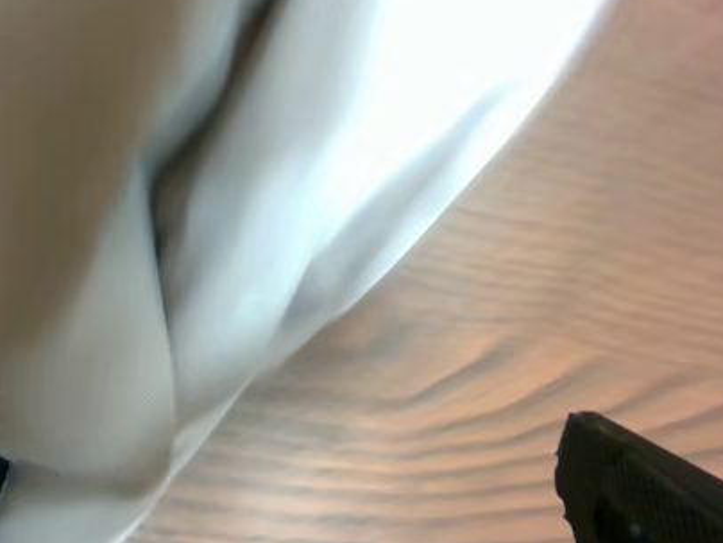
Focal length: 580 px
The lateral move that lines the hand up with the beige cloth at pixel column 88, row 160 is 40 mm to the left.
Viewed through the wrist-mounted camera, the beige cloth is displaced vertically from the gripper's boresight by 32 mm up.
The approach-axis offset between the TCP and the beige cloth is 42 mm.
